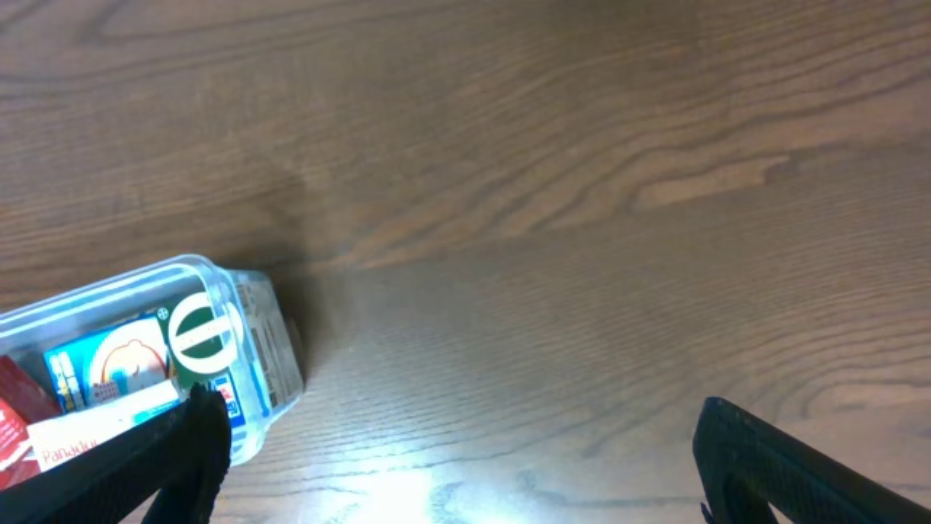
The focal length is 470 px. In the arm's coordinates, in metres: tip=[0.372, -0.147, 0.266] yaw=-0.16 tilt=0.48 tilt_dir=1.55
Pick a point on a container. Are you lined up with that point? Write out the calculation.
Container: pixel (208, 303)
Going straight down, the gripper lands at: (487, 320)
Gap right in the picture: about -0.182 m
Gap up in the picture: about 0.014 m
Picture right, in the arm's axes = (cos(yaw), sin(yaw)) = (cos(-0.16), sin(-0.16)) = (0.987, -0.159)
Picture up, in the arm's axes = (-sin(yaw), cos(yaw)) = (0.159, 0.987)
Move = gap right * picture right + gap up * picture up = -0.182 * (0.987, -0.159) + 0.014 * (0.159, 0.987) = (-0.177, 0.043) m
New position = tip + move = (0.372, -0.147) + (-0.177, 0.043) = (0.195, -0.104) m
Distance to move = sqrt((-0.177)^2 + 0.043^2) = 0.182 m
Lined up (within 0.02 m)? 0.182 >= 0.02, so no
